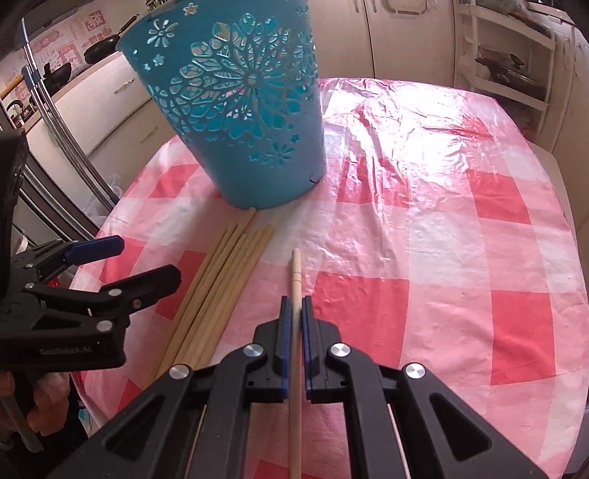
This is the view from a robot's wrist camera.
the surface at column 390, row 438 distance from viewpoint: 3.9 centimetres
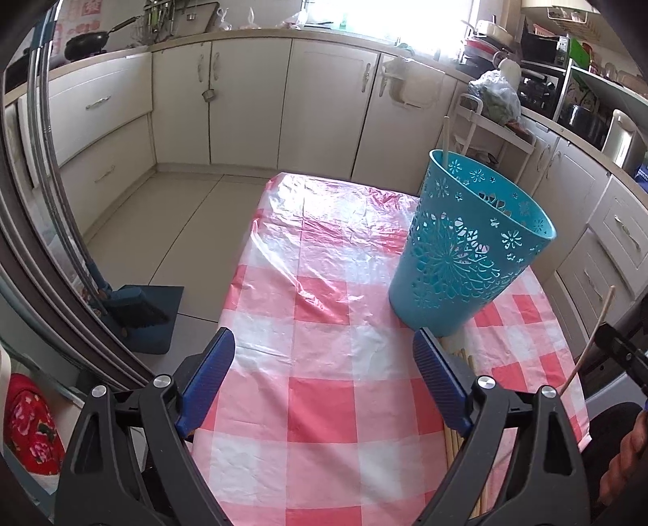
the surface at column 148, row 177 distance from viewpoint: 119.0 centimetres
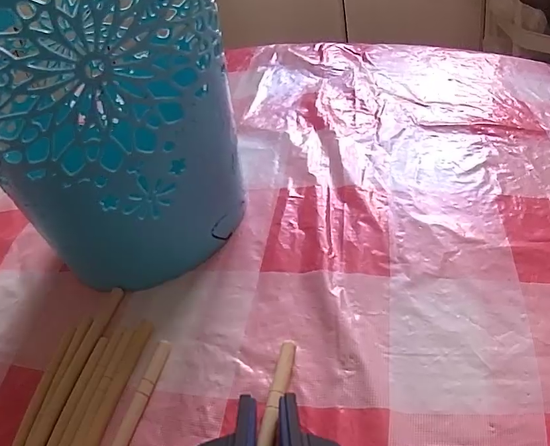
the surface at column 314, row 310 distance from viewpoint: 15.5 centimetres
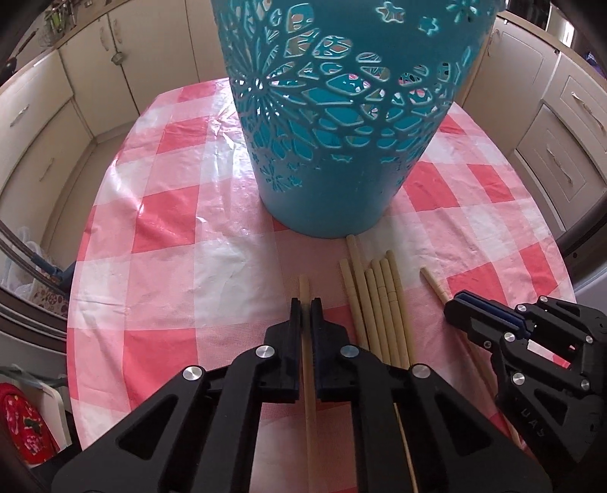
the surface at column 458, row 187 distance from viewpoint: 20.1 centimetres
